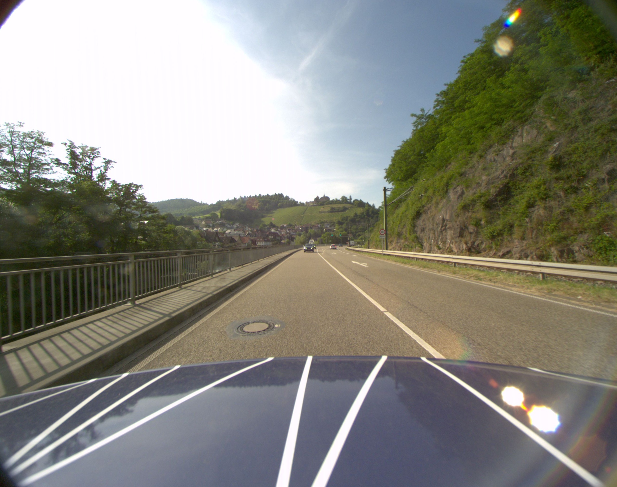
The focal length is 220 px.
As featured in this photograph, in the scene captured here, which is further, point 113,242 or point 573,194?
point 113,242

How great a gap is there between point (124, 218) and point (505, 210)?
173ft

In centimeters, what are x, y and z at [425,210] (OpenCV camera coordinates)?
(1566, -444, 2945)

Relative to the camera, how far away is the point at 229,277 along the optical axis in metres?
10.1

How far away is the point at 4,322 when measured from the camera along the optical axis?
307 centimetres

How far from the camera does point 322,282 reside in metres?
9.27

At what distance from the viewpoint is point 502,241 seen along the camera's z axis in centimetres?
1688

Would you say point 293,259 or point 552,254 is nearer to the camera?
point 552,254

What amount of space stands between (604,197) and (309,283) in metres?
16.6

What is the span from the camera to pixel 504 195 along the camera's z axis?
17158mm

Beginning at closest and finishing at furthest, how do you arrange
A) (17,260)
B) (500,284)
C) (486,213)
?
(500,284)
(486,213)
(17,260)

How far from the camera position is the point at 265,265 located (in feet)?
49.9

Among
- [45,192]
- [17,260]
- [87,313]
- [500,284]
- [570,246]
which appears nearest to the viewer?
[87,313]

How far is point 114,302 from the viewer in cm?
474

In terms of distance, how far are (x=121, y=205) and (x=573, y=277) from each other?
157ft

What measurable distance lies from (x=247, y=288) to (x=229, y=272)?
358 cm

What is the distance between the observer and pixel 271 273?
12.9 metres

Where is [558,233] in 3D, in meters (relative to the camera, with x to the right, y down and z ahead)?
(15.14, -0.58, 13.27)

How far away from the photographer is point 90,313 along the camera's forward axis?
13.9ft

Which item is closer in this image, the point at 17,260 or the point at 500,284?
the point at 500,284

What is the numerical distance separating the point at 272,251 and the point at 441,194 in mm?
21294

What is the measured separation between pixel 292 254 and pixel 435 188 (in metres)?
21.1

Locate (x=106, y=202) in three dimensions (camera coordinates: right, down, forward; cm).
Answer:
(-3029, -614, 3340)
